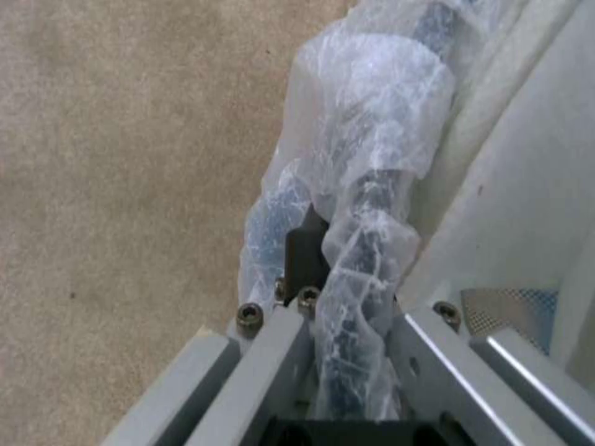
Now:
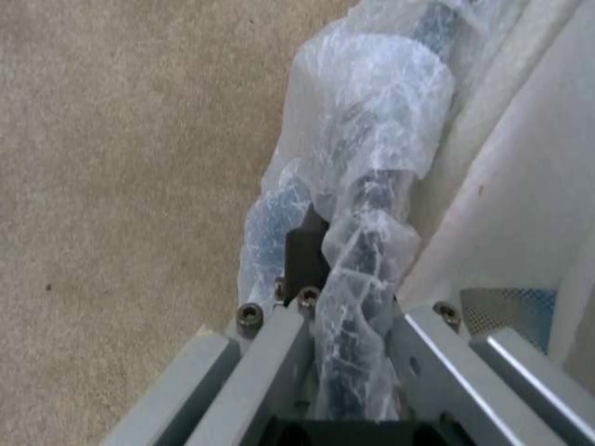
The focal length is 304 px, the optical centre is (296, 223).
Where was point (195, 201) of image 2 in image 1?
[212, 217]
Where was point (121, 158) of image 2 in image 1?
[144, 176]
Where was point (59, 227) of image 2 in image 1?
[84, 238]
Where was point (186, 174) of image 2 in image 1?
[204, 193]
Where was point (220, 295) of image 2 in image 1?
[234, 309]
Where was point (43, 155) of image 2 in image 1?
[71, 171]
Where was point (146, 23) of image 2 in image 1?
[170, 50]
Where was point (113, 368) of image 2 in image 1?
[130, 376]
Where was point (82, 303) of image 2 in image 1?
[103, 312]
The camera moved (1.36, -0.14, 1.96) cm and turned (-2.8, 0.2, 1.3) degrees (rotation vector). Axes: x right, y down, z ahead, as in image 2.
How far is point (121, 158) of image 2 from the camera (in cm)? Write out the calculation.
Same point in image 1: (144, 176)
Lens distortion: small, but non-square pixels can throw off triangulation
Depth by eye ≈ 36.8 cm
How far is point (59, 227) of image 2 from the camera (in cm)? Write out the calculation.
Same point in image 1: (84, 238)
Lens distortion: small
With the camera's turn undone = (84, 238) rotated by (2.8, -0.2, -1.3) degrees = (83, 228)
Shift in x = 83 - 59 = 24 px
Pixels from centre = 83 - 296 = -213 px
Depth = (focal length × move right - pixels from centre × move ahead) / shift = (304 × 1.36 - (-213) × 1.96) / 24 = (413.44 - (-417.48)) / 24 = 830.92 / 24 = 34.6 cm
